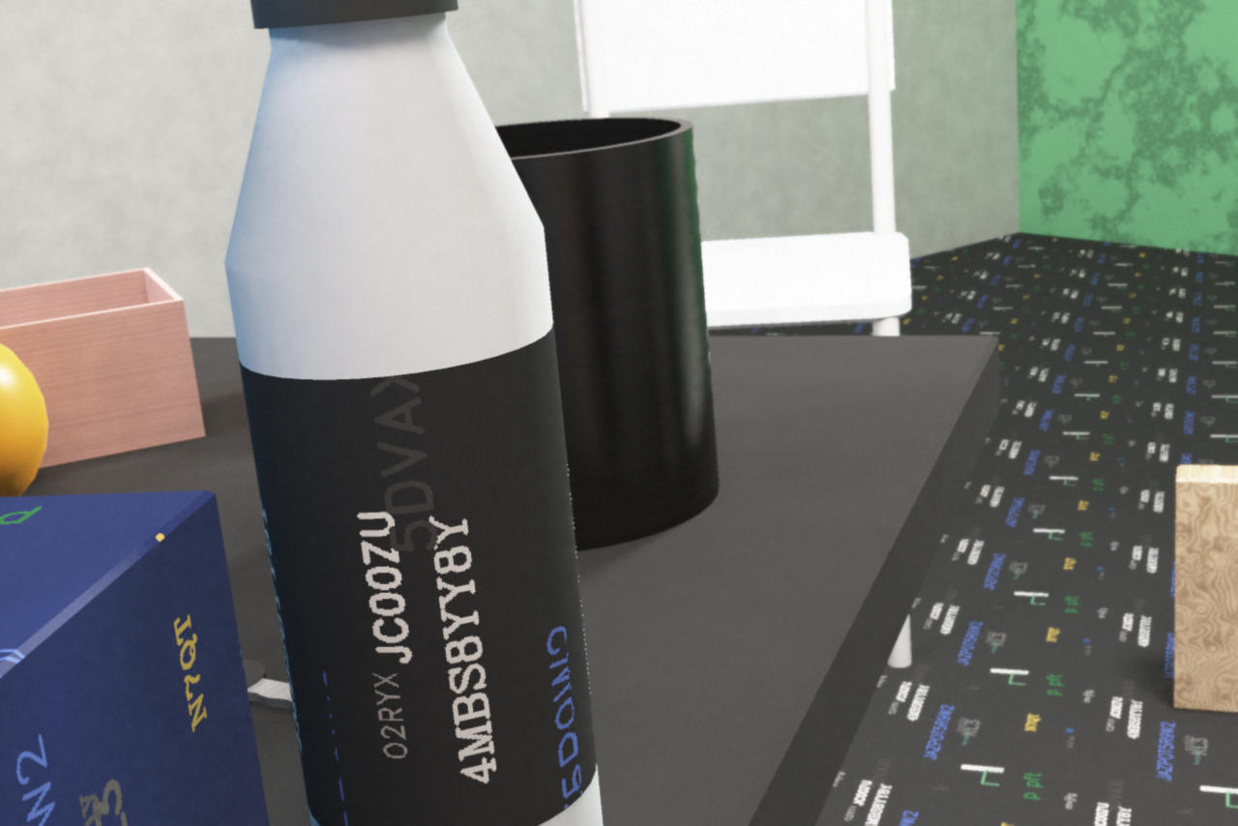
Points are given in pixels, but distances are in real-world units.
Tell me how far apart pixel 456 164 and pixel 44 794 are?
0.105 m

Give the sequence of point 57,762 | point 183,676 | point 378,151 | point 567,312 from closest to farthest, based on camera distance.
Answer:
point 57,762 < point 183,676 < point 378,151 < point 567,312

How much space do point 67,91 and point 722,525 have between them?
2.842 m

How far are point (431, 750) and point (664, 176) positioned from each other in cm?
19.8

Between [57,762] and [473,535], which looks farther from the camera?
[473,535]

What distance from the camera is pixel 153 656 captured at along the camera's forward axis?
18.9 cm

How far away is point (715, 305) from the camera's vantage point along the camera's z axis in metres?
1.861

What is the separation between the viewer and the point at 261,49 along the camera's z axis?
10.476ft

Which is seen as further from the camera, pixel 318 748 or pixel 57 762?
pixel 318 748

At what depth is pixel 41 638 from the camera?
0.543 ft

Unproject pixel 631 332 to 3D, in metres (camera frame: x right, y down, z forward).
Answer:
(0.003, -0.020, 0.403)

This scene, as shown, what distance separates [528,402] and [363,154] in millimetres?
44

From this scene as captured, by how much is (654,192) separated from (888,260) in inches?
65.18

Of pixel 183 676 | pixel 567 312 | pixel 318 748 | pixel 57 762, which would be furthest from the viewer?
pixel 567 312

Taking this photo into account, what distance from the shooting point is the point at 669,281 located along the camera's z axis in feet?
1.345

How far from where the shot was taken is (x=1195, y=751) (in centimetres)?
170.1

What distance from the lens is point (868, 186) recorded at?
13.838ft

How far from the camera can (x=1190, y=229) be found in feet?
13.569

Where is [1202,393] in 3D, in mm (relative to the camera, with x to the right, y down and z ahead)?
(1061, -36, 2936)

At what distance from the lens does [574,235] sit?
391mm

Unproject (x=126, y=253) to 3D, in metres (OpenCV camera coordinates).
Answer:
(-0.947, -0.306, 3.106)

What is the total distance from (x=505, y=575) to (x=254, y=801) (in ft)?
0.161
